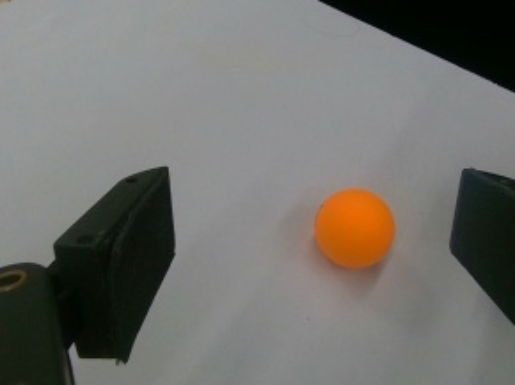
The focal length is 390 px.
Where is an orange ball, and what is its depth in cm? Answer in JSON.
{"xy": [354, 229], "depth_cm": 18.1}
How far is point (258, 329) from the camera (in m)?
0.179
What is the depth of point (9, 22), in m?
0.274
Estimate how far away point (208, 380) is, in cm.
16.2
